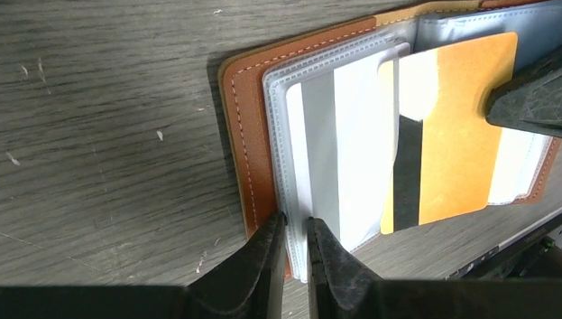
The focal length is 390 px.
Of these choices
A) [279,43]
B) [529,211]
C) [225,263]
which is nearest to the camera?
[225,263]

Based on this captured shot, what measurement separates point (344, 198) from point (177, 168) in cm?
6.6

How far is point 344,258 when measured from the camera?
0.096m

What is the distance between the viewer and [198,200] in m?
0.130

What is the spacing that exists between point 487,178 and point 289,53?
11.3cm

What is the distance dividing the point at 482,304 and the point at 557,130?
143mm

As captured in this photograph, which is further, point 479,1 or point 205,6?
point 479,1

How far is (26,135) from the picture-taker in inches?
3.70

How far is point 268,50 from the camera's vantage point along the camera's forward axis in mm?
113

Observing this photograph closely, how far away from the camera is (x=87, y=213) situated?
0.365ft

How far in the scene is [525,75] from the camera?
14.0cm

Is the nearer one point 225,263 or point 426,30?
point 225,263

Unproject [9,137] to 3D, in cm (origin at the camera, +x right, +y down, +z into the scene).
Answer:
(-6.2, -0.5, 9.2)

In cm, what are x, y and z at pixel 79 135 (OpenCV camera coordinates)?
(-5.0, -0.6, 10.0)

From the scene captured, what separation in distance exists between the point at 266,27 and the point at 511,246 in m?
0.330

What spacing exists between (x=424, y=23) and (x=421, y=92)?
2.4 cm

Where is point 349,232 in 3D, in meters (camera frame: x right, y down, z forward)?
(0.029, 0.031, 0.163)

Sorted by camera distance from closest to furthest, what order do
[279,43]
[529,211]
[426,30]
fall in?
[279,43], [426,30], [529,211]

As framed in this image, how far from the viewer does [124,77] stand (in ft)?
0.326

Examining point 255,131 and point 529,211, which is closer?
point 255,131

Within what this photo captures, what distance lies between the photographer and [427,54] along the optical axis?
13.6cm

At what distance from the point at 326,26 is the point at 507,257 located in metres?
0.303

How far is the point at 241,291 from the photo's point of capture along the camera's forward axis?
0.248 ft
